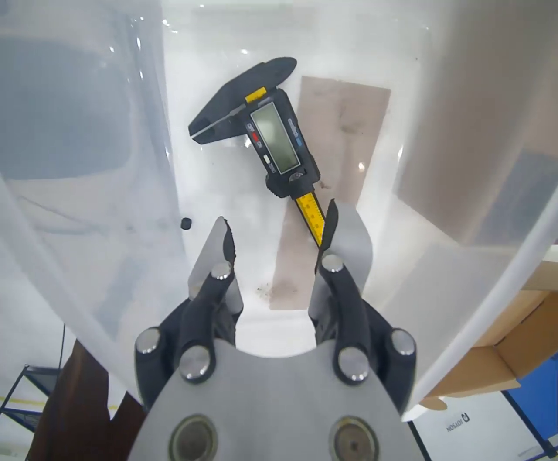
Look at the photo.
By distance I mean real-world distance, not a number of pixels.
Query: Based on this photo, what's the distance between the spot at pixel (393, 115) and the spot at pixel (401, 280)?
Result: 0.173 meters
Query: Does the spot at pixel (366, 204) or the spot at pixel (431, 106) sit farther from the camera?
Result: the spot at pixel (366, 204)
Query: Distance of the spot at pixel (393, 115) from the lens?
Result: 0.136 meters
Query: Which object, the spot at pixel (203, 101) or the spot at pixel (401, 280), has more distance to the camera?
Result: the spot at pixel (401, 280)
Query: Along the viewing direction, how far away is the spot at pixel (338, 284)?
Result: 0.079 meters
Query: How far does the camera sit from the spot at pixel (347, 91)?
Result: 0.126 meters
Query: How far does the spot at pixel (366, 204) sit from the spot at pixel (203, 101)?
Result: 0.139 meters
